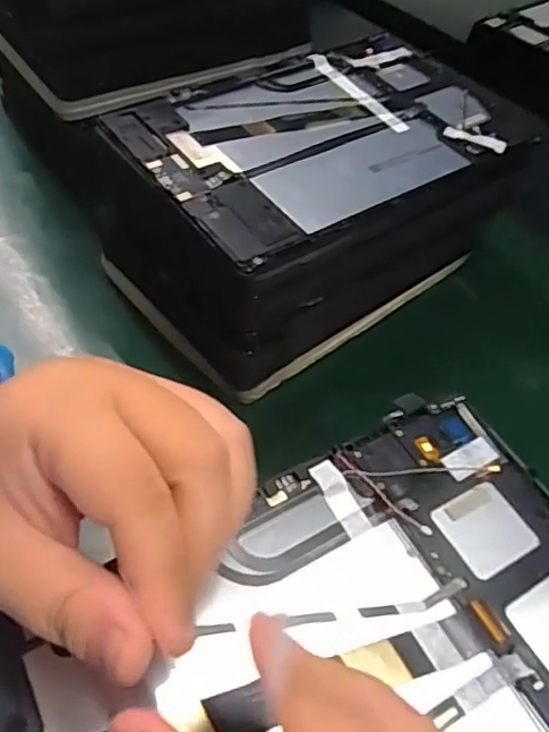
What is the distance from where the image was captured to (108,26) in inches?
16.66

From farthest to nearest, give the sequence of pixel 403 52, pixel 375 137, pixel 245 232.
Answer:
pixel 403 52
pixel 375 137
pixel 245 232

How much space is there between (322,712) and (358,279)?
0.28m

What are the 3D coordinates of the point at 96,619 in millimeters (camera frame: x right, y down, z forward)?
(-42, 59, 150)

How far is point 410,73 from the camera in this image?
44.3 centimetres

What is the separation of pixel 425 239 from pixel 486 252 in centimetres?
16.3

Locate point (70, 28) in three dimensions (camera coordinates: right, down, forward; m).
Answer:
(-0.145, -0.242, 0.417)

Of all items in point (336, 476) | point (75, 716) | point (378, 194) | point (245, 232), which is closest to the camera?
point (75, 716)

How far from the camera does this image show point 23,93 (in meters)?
0.49

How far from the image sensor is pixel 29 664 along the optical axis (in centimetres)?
19.6

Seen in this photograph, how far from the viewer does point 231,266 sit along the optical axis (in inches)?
11.77

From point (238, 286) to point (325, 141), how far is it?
0.13m

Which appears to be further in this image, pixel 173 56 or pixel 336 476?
pixel 173 56

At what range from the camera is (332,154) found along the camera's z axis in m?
0.37

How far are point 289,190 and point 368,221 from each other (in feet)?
0.15

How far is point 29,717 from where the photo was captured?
19.0cm

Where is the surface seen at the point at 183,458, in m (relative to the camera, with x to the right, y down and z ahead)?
(-0.024, 0.024, 0.167)

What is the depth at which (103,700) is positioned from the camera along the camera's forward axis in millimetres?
197

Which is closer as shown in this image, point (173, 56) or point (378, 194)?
point (378, 194)

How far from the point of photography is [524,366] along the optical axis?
44.4 cm

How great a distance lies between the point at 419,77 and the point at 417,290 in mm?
148

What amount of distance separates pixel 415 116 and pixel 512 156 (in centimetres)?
6.4
